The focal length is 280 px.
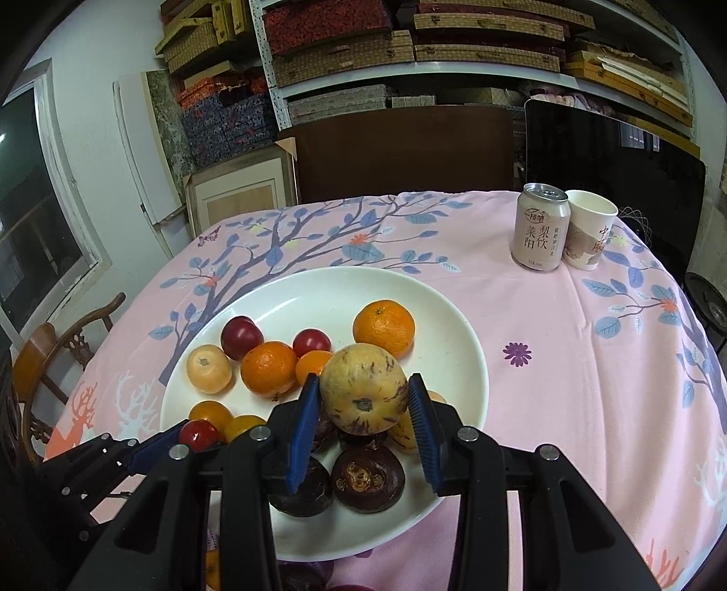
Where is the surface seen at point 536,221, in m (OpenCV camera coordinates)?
(0.180, -0.094, 0.244)

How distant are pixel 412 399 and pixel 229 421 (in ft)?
0.444

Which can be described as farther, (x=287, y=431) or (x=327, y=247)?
(x=327, y=247)

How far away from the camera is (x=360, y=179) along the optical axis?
0.980 m

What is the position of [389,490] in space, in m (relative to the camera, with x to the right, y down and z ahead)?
(0.013, 0.095, 0.126)

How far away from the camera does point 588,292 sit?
23.8 centimetres

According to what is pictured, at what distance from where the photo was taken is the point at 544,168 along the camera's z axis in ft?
2.306

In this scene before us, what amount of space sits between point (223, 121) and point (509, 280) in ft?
4.603

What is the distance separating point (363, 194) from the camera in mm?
1011

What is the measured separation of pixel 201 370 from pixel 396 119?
3.233 feet

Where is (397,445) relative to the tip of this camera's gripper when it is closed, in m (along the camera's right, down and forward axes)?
(0.019, 0.048, 0.032)

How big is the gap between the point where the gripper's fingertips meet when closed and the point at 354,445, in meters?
0.045

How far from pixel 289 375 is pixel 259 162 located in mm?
1100

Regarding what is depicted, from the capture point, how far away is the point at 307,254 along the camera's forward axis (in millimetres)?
380

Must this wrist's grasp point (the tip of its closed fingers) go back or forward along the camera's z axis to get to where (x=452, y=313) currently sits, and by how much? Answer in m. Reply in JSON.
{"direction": "forward", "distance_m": 0.081}

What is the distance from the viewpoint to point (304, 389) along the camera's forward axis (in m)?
0.107

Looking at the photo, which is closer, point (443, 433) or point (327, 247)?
point (443, 433)

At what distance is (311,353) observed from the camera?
193mm

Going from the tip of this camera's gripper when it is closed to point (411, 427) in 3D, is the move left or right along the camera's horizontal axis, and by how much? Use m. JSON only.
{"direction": "right", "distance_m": 0.024}

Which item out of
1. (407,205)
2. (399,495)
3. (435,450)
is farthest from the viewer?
(407,205)

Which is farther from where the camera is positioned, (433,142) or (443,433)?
(433,142)

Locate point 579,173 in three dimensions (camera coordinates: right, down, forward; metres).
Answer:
(0.728, -0.467, 0.658)

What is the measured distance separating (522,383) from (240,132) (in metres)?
1.409

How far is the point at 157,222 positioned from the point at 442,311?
1428mm

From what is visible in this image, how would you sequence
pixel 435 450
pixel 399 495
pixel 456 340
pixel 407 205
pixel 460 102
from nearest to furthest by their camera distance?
pixel 435 450, pixel 399 495, pixel 456 340, pixel 407 205, pixel 460 102

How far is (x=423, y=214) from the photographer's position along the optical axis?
403 millimetres

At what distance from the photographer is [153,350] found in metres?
0.284
